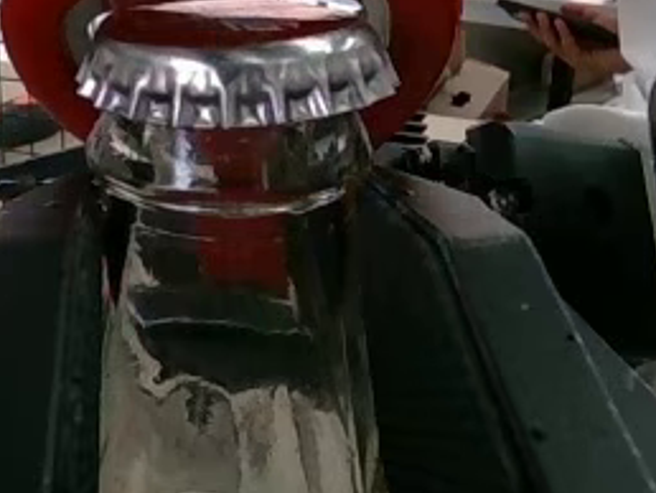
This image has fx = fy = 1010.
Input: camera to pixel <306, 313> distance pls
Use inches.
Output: Somewhere near 3.6 inches.
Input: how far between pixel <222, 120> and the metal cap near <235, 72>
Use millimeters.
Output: They're about 4 millimeters apart.
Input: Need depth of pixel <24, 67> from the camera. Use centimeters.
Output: The camera is 9.1 centimeters from pixel <24, 67>.
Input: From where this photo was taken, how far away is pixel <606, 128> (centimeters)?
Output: Close to 17.6 centimeters.
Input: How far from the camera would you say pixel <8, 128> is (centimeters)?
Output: That's 58.6 centimeters.
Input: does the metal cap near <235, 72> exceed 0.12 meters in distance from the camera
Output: no
